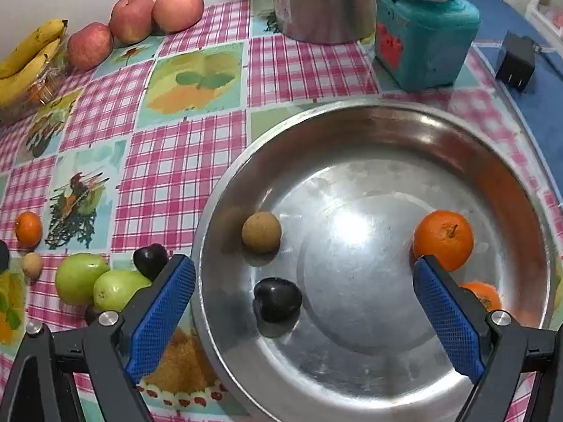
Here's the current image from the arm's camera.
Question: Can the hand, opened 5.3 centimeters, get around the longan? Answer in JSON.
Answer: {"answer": true}

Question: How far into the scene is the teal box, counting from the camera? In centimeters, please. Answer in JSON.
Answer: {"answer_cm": 20.1}

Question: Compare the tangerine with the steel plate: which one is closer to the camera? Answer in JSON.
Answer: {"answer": "tangerine"}

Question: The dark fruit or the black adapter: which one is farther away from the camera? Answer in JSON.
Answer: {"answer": "black adapter"}

